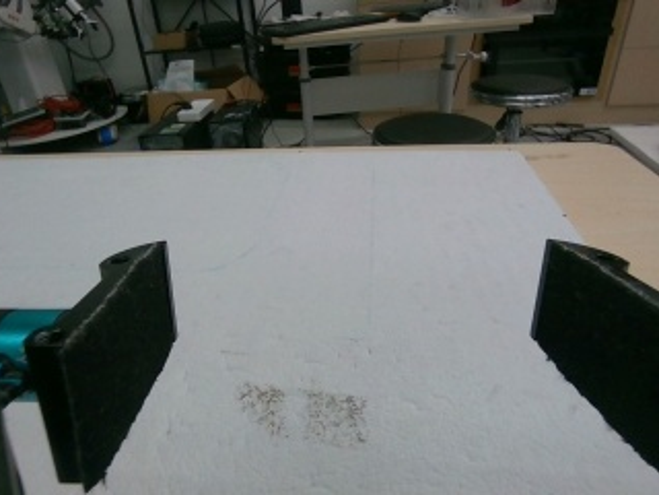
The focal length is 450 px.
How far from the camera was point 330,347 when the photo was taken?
0.652 ft

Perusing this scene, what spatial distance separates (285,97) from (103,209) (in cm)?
255.0

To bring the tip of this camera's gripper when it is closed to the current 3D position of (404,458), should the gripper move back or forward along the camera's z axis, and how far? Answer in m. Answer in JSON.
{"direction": "forward", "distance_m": 0.039}

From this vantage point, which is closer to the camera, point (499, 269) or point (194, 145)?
point (499, 269)

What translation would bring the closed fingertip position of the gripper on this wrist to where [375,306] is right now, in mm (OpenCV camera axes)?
(20, 21, 110)

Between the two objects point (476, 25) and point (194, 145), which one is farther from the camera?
point (194, 145)

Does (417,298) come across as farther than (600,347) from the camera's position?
Yes

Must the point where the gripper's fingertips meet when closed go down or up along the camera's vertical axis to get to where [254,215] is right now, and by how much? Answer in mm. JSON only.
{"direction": "up", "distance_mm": 31}

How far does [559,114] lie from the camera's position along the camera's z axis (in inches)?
95.59

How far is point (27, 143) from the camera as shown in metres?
2.329

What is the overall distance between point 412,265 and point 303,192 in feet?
0.405

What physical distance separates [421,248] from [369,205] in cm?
6.6

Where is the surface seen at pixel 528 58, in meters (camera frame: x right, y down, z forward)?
(1.027, -0.977, 2.364)

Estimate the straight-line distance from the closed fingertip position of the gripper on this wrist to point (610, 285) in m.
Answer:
0.056

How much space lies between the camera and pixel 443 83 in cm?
178.6

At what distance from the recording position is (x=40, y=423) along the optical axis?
0.168 metres

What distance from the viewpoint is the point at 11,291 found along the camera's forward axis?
244mm

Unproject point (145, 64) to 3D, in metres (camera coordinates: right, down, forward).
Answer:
(-1.192, -1.179, 2.818)

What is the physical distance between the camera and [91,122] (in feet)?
8.408

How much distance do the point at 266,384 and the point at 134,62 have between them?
3386mm

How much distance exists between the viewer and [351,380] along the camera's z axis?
0.182 metres

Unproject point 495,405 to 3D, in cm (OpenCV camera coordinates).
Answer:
(6.2, 5.9, 16.9)

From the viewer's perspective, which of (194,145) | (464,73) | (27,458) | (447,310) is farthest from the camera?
(464,73)

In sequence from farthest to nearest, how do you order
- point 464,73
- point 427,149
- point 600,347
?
point 464,73 → point 427,149 → point 600,347

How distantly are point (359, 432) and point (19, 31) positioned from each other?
294.2cm

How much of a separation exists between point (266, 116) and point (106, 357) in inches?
111.00

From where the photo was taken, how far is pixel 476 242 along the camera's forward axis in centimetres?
27.0
